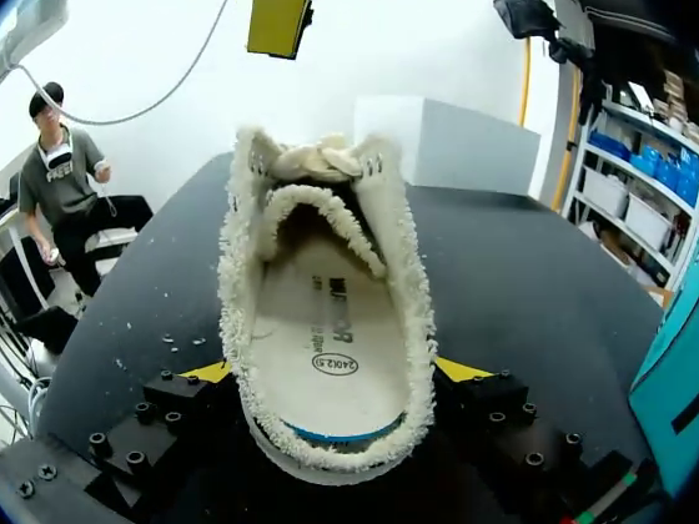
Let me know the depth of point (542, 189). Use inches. Looks like 66.9 in.
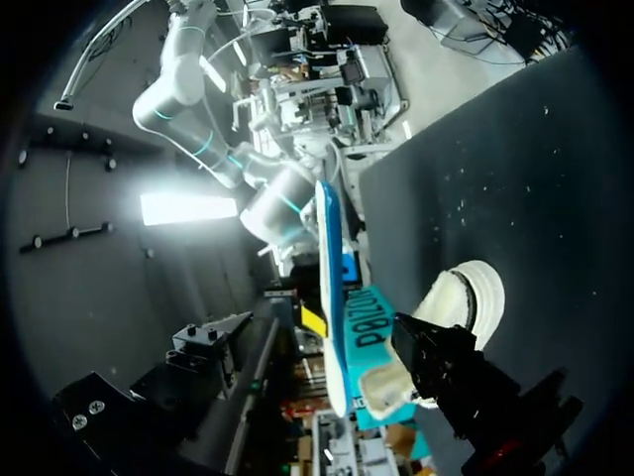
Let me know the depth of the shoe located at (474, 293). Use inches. Looks like 5.9 in.
